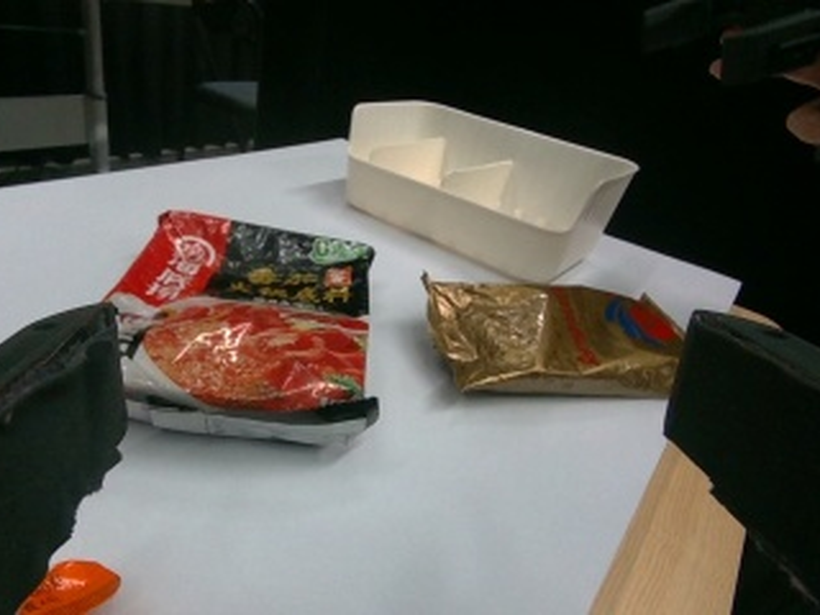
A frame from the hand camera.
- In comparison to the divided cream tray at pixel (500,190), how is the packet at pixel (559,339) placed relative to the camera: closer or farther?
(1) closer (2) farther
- (1) closer
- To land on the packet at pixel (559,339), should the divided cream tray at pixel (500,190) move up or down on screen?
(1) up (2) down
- (2) down
